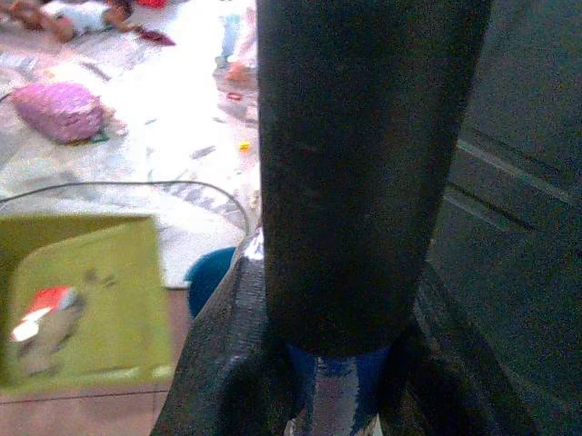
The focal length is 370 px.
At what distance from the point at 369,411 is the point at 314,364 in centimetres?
1.8

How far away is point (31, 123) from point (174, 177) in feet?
1.70

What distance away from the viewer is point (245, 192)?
136.6 cm

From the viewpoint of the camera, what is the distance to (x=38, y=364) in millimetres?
522

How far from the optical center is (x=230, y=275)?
0.07 m

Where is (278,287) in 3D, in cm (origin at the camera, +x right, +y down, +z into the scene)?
(-0.2, 1.2, 5.8)

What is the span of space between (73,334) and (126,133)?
1.08m

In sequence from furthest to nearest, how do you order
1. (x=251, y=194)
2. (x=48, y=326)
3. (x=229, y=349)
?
1. (x=251, y=194)
2. (x=48, y=326)
3. (x=229, y=349)

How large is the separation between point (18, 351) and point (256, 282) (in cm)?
62.2

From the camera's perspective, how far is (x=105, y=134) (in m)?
1.39

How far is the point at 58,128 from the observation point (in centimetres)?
124.1

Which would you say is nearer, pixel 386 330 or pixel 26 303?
pixel 386 330

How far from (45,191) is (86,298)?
717mm

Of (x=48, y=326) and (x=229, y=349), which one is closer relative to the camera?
(x=229, y=349)

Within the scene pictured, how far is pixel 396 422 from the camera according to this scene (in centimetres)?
6.4

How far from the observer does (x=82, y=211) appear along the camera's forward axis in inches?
42.93

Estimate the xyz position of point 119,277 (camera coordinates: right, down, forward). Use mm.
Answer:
(-274, 102, 589)

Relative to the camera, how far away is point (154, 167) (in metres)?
1.33

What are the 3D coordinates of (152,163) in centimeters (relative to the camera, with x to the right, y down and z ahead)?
(-50.8, -18.4, 134.8)

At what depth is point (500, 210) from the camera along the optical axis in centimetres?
73.1

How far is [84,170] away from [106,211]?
21.4cm

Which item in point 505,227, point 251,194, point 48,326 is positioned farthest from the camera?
point 251,194

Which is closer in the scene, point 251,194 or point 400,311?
point 400,311
